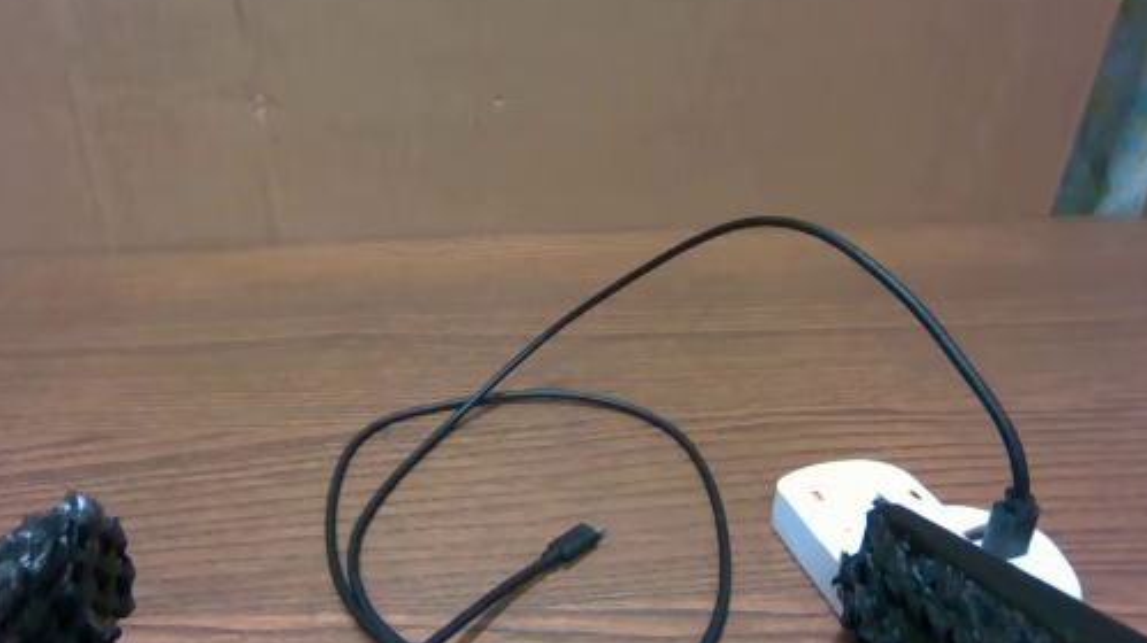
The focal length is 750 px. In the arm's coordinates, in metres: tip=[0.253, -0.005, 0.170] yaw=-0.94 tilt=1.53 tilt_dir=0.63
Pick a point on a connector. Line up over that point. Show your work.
Connector: at (580, 540)
Going straight down, the gripper lands: below the picture
Offset right in the picture ≈ 0.029 m
Offset up in the picture ≈ 0.166 m
Picture right, in the arm's axes = (cos(yaw), sin(yaw)) = (cos(-0.94), sin(-0.94)) = (0.590, -0.808)
Picture up, in the arm's axes = (-sin(yaw), cos(yaw)) = (0.808, 0.590)
Move = offset right × picture right + offset up × picture up = 0.029 × (0.590, -0.808) + 0.166 × (0.808, 0.590) = (0.151, 0.075) m
Target = tip + move = (0.253, -0.005) + (0.151, 0.075) = (0.404, 0.070) m
Distance to move = √(0.151² + 0.075²) = 0.169 m
Lined up to begin with (within 0.02 m)? 0.169 ≥ 0.02, so no
